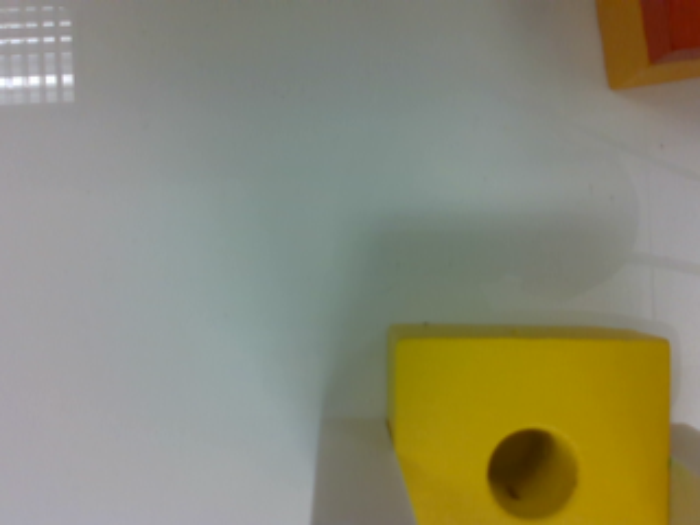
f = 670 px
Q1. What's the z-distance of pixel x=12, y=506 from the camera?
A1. ~0.150 m

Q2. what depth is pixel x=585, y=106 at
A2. ~0.150 m

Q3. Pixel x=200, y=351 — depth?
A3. ~0.150 m

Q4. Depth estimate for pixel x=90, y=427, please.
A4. ~0.150 m

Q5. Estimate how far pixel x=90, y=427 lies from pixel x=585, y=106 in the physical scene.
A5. ~0.131 m

